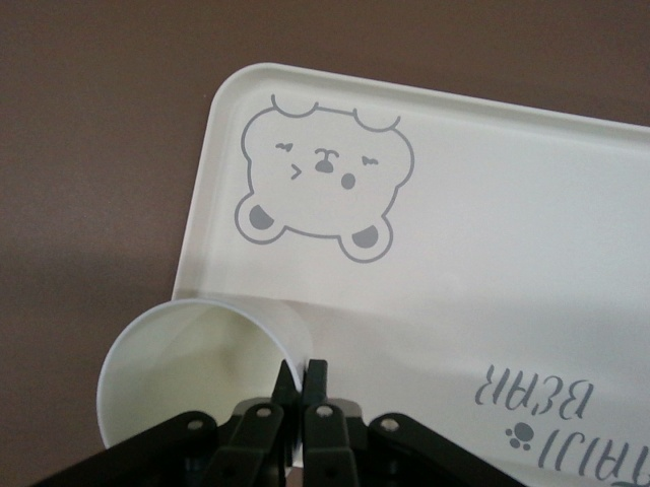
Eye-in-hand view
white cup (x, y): (193,369)
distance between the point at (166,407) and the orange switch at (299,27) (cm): no orange switch visible
